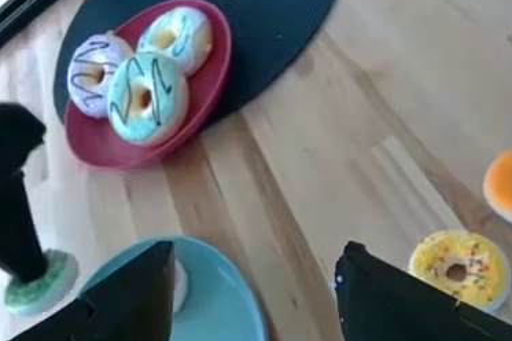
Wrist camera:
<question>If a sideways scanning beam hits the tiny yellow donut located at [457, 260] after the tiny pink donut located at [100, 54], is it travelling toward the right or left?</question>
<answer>right</answer>
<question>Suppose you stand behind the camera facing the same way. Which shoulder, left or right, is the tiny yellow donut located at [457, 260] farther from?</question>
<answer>left</answer>
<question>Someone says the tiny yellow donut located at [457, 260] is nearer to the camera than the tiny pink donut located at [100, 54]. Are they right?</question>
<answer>yes</answer>
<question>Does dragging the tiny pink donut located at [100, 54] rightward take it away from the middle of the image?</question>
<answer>no</answer>
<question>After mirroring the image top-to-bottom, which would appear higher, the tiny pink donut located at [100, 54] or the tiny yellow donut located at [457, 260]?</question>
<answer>the tiny yellow donut</answer>
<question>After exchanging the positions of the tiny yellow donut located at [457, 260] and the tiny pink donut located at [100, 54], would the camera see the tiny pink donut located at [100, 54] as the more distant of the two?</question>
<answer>no</answer>
